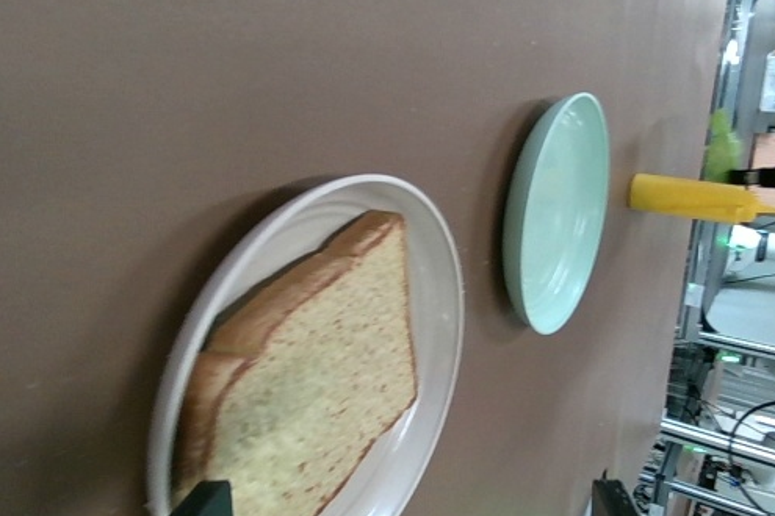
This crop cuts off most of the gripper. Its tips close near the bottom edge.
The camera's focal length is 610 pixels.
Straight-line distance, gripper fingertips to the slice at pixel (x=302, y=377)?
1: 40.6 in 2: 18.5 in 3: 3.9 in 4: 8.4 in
3
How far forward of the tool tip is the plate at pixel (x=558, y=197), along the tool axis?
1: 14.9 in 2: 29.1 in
1
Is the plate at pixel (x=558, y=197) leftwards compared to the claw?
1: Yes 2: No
2
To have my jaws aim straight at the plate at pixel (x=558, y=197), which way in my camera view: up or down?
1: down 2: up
2
